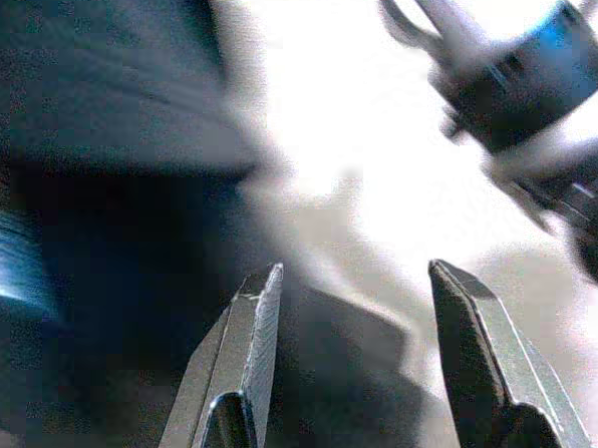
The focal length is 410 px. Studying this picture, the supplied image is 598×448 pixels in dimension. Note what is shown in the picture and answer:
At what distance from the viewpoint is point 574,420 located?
61 millimetres

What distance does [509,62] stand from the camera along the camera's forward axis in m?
0.142

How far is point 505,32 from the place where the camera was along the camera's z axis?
0.140 meters

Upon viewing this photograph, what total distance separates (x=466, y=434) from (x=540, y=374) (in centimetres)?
2.1

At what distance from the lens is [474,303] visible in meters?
0.079

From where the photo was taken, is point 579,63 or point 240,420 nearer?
point 240,420

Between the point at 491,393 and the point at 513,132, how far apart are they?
0.117 m

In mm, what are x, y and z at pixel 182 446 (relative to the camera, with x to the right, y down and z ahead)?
(-18, 34, 62)

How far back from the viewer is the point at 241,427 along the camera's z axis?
66mm

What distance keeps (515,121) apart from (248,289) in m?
0.121

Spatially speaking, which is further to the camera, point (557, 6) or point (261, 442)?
point (557, 6)

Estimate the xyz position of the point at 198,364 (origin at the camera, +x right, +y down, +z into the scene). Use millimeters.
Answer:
(-18, 25, 74)

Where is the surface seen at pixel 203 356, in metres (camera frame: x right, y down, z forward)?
(-0.018, 0.024, 0.075)

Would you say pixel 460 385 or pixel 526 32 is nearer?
pixel 460 385

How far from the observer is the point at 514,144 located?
15.5cm

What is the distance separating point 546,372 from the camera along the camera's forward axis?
0.067 metres

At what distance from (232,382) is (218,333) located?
14mm

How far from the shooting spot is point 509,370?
0.066m

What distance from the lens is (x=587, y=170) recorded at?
0.144 meters

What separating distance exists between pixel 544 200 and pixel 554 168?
0.57 inches
